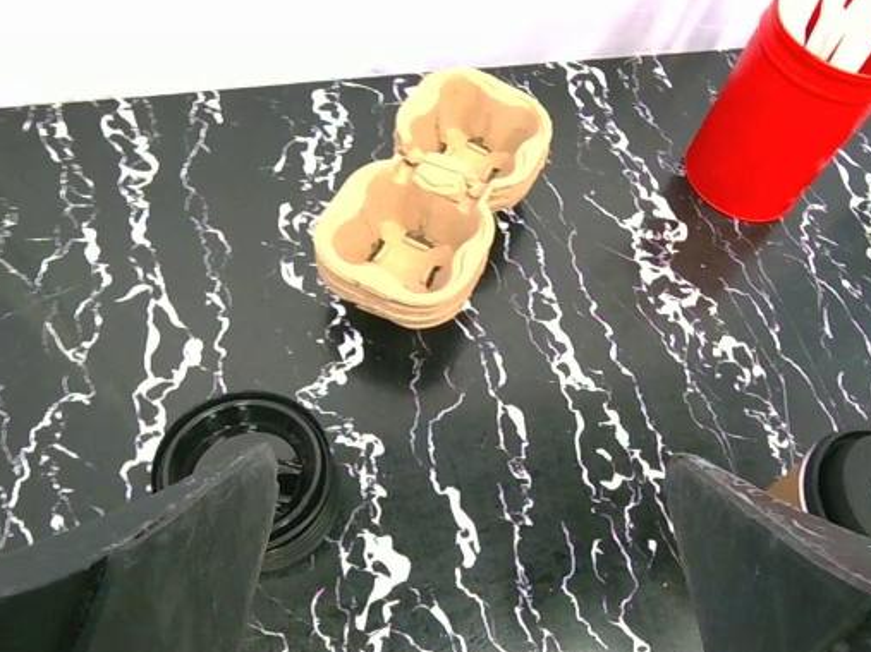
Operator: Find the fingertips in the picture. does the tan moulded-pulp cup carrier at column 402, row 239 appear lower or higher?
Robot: Higher
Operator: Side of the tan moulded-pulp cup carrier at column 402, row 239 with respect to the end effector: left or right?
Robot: Left
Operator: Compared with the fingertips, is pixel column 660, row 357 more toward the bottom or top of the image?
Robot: Top
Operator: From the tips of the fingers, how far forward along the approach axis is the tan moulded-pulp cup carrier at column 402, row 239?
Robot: 0.308 m
